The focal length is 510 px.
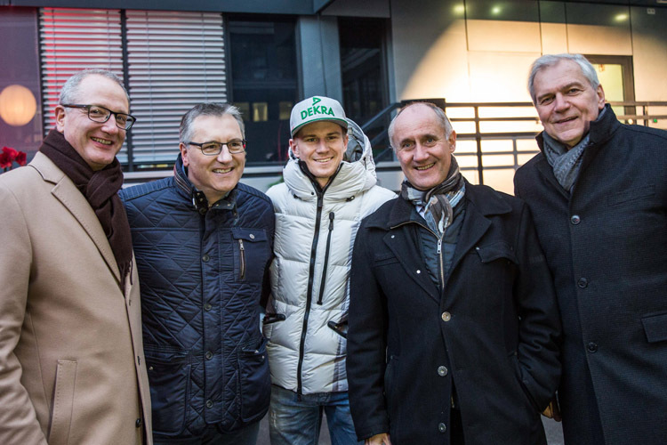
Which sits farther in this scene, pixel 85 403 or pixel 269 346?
pixel 269 346

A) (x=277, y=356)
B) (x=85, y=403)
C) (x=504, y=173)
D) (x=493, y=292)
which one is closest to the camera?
(x=85, y=403)

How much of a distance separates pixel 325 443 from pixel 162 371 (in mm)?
2299

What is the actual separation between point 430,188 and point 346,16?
690 centimetres

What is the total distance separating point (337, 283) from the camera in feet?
8.61

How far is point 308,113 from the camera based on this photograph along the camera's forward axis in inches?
107

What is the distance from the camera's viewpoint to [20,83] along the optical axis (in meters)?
7.43

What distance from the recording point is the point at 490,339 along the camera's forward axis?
2.13 m

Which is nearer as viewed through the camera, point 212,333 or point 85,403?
point 85,403

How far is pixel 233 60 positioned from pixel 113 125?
6.52 m

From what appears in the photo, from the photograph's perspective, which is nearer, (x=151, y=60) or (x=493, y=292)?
(x=493, y=292)

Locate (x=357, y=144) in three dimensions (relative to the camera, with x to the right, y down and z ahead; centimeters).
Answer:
(14, -47, 308)

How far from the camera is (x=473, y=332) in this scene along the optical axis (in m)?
2.10

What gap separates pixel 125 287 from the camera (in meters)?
2.09

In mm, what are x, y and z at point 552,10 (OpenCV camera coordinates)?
(4205, -4068, 9867)

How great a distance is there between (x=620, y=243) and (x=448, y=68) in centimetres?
760

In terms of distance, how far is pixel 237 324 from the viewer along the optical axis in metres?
2.40

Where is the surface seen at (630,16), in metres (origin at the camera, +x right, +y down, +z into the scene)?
(5.90, -4.08, 10.20)

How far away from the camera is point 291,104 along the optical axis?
840cm

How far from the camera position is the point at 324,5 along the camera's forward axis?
26.0 ft

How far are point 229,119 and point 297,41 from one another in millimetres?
6337

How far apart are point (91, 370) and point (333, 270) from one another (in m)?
1.20

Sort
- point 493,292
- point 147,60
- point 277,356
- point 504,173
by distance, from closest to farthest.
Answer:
point 493,292
point 277,356
point 147,60
point 504,173
